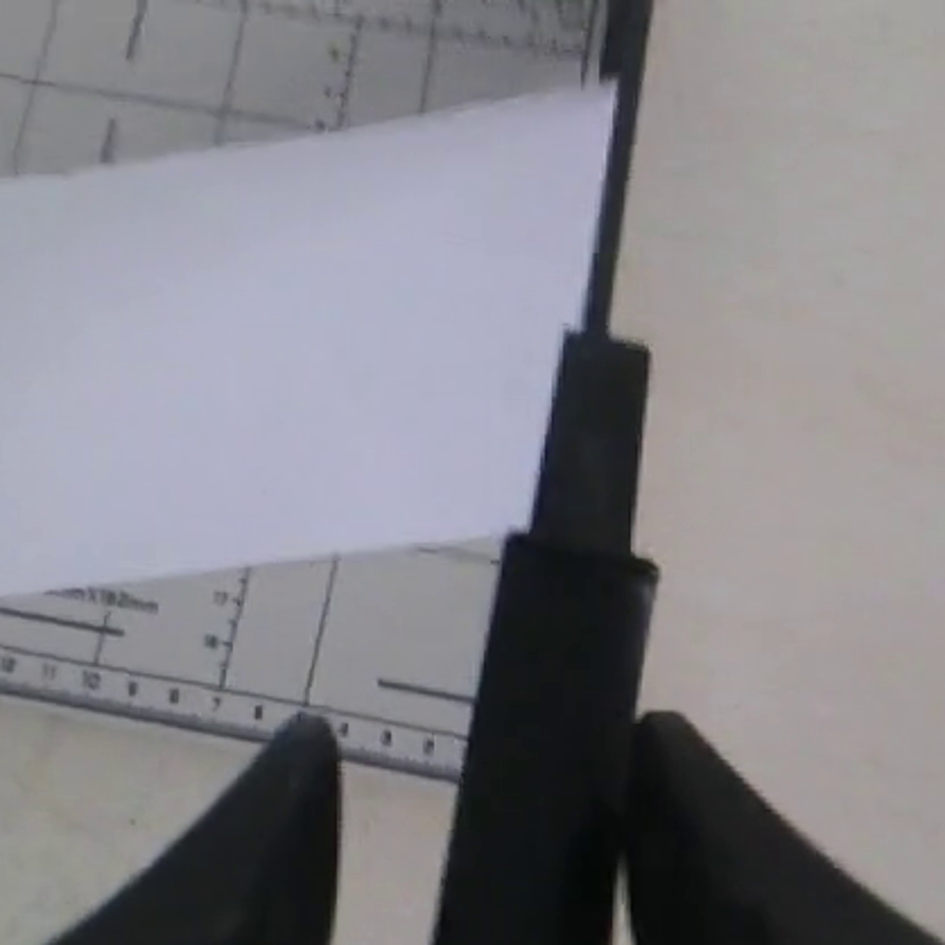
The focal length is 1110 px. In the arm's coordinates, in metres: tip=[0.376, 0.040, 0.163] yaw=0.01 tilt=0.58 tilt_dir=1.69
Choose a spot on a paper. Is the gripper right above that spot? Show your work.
Paper: at (247, 356)
Going straight down, the gripper lands at: (481, 792)
Gap right in the picture ≈ -0.065 m
Gap up in the picture ≈ 0.096 m
Picture right, in the arm's axes = (cos(yaw), sin(yaw)) = (cos(0.01), sin(0.01)) = (1.000, 0.010)
Picture up, in the arm's axes = (-sin(yaw), cos(yaw)) = (-0.010, 1.000)
Move = gap right × picture right + gap up × picture up = -0.065 × (1.000, 0.010) + 0.096 × (-0.010, 1.000) = (-0.066, 0.095) m
New position = tip + move = (0.376, 0.040) + (-0.066, 0.095) = (0.310, 0.135) m
Length of the move = √((-0.066)² + 0.095²) = 0.116 m
Lined up (within 0.02 m)? 0.116 ≥ 0.02, so no
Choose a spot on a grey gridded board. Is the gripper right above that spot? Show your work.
Grey gridded board: at (35, 84)
Going straight down, the gripper lands at: (481, 792)
Gap right in the picture ≈ -0.123 m
Gap up in the picture ≈ 0.168 m
Picture right, in the arm's axes = (cos(yaw), sin(yaw)) = (cos(0.01), sin(0.01)) = (1.000, 0.010)
Picture up, in the arm's axes = (-sin(yaw), cos(yaw)) = (-0.010, 1.000)
Move = gap right × picture right + gap up × picture up = -0.123 × (1.000, 0.010) + 0.168 × (-0.010, 1.000) = (-0.125, 0.167) m
New position = tip + move = (0.376, 0.040) + (-0.125, 0.167) = (0.251, 0.207) m
Length of the move = √((-0.125)² + 0.167²) = 0.209 m
Lined up (within 0.02 m)? 0.209 ≥ 0.02, so no
